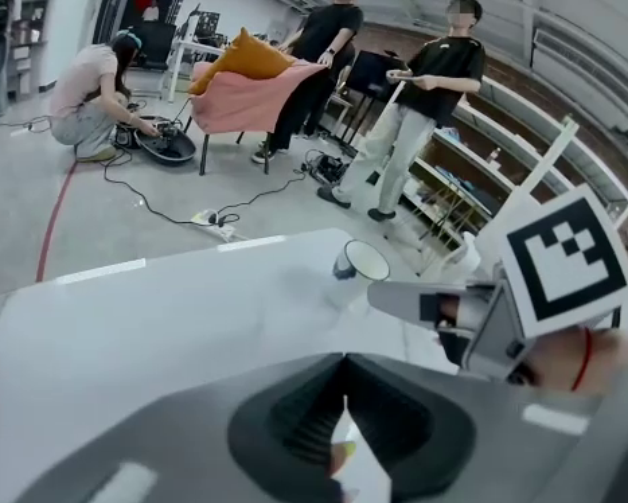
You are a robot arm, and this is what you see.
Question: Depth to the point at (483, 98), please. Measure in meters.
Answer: 1.71 meters, roughly.

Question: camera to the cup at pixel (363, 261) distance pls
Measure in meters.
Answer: I'd say 0.29 meters.

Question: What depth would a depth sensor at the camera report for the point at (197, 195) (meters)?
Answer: That's 1.01 meters.

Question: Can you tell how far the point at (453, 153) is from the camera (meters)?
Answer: About 2.17 meters.

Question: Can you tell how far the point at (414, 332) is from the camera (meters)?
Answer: That's 0.34 meters.

